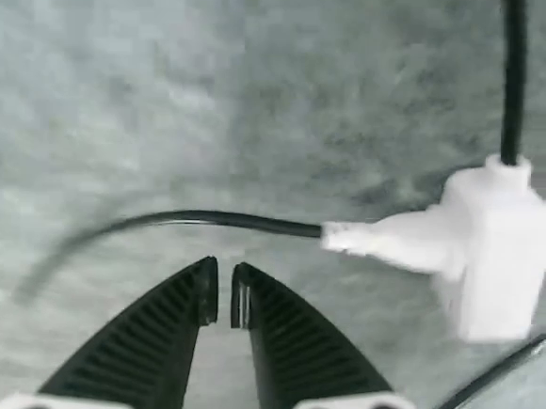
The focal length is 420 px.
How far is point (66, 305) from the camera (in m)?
0.17
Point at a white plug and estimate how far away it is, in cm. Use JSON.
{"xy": [480, 241], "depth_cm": 11.5}
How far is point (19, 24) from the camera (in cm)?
11.0
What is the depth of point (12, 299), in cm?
16.5
